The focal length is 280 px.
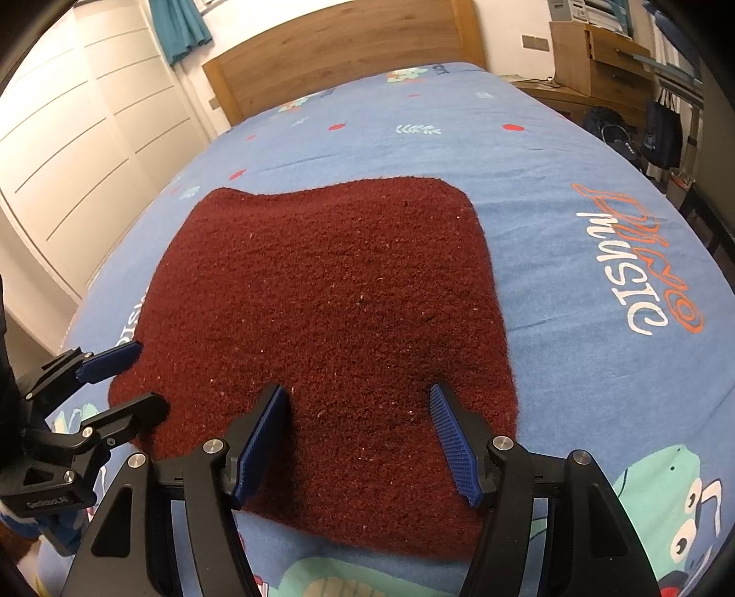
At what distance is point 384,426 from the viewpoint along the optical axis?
115 millimetres

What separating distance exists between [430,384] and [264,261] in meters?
0.125

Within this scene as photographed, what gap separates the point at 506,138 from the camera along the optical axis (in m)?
0.346

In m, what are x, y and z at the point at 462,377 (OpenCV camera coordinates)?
(0.045, 0.028, 0.121)

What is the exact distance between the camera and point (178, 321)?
0.165m

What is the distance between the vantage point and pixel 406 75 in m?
0.947

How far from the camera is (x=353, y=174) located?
360mm

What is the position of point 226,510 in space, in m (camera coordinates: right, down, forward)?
(-0.032, 0.047, 0.051)

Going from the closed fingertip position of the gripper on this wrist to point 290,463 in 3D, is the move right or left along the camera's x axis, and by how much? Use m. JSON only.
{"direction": "left", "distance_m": 0.032}

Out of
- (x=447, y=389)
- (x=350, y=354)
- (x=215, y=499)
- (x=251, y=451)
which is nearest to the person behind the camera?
(x=215, y=499)

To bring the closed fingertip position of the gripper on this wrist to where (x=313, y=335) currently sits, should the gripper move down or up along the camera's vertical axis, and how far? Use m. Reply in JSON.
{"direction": "up", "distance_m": 0.026}

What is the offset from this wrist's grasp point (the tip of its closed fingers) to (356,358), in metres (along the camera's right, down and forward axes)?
(-0.004, -0.016, 0.002)

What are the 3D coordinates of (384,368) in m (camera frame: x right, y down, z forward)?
(0.010, 0.024, 0.127)

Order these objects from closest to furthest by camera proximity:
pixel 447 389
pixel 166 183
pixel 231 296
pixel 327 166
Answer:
pixel 447 389 → pixel 231 296 → pixel 327 166 → pixel 166 183

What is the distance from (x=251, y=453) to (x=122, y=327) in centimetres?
40.4

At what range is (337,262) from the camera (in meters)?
0.162

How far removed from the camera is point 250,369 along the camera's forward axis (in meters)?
0.138

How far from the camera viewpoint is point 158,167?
1.156 metres

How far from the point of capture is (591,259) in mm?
175

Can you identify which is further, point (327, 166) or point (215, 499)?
point (327, 166)

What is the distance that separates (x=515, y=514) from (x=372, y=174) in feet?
1.240

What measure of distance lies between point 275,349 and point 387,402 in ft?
0.207

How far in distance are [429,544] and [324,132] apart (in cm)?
70.4

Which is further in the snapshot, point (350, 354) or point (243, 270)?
point (243, 270)

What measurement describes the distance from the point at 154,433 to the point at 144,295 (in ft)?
1.046

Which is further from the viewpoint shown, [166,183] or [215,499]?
[166,183]

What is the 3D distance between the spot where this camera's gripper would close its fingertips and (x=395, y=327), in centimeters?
3.5
